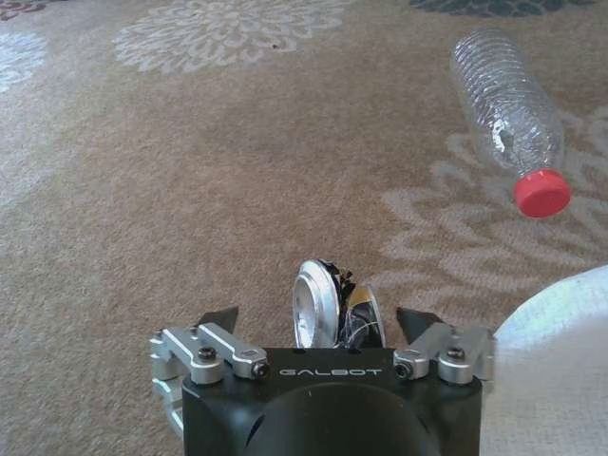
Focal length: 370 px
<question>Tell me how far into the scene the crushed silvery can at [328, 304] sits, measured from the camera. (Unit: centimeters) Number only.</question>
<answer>19.6</answer>
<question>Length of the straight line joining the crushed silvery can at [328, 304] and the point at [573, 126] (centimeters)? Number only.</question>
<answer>31.3</answer>
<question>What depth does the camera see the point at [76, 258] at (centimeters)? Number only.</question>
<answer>32.8</answer>
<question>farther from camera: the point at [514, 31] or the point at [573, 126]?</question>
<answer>point at [514, 31]</answer>
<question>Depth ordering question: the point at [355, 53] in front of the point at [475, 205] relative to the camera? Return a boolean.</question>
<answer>False</answer>
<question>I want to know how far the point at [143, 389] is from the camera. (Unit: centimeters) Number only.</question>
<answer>24.1</answer>
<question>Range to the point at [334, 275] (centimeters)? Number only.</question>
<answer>20.4</answer>
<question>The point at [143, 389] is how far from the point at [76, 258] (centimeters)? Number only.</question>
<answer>15.3</answer>
